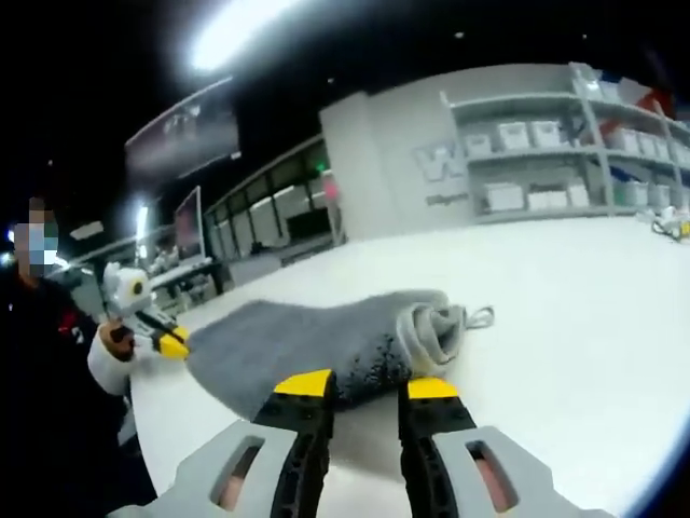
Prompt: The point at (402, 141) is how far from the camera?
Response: 96.4 in

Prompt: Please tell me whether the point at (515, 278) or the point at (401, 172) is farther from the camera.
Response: The point at (401, 172)

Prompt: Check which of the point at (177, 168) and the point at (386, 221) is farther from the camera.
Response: The point at (386, 221)

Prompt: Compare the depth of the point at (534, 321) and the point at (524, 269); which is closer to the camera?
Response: The point at (534, 321)

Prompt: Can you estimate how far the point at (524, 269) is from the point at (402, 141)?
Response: 102.6 in

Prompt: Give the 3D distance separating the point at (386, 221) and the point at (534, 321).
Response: 106.0 in

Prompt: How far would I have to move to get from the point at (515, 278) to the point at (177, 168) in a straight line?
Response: 39.2 in

